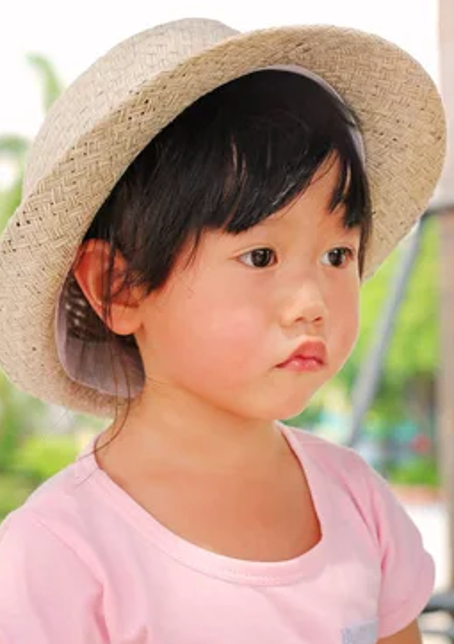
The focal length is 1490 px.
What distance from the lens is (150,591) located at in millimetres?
1043

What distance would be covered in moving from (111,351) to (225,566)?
235 mm

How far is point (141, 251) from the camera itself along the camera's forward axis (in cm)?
108

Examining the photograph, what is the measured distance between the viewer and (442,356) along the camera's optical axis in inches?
124

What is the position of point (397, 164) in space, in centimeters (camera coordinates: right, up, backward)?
(14, 13, -124)

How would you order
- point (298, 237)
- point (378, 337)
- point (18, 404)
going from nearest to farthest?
point (298, 237) → point (378, 337) → point (18, 404)

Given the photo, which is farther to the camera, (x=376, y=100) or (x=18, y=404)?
(x=18, y=404)

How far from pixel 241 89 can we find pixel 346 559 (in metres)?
0.36

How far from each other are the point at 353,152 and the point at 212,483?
0.27 m

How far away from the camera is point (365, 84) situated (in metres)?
1.18

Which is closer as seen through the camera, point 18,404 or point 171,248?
point 171,248

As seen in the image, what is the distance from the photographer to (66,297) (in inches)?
47.9

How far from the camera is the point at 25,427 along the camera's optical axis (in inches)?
595

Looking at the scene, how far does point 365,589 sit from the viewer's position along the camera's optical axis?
1136mm

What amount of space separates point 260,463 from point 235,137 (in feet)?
0.84

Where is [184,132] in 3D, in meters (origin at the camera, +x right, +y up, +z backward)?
(-0.03, 0.14, -1.08)

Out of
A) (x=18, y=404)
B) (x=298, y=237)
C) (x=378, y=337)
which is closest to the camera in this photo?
(x=298, y=237)

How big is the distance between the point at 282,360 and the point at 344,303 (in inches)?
2.9

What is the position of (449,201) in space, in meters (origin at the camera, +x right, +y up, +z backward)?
(0.43, 0.23, -2.86)

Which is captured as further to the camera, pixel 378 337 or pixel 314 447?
pixel 378 337

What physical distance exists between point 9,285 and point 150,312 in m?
0.12

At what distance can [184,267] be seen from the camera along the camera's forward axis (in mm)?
1061

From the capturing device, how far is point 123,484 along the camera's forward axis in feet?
3.65
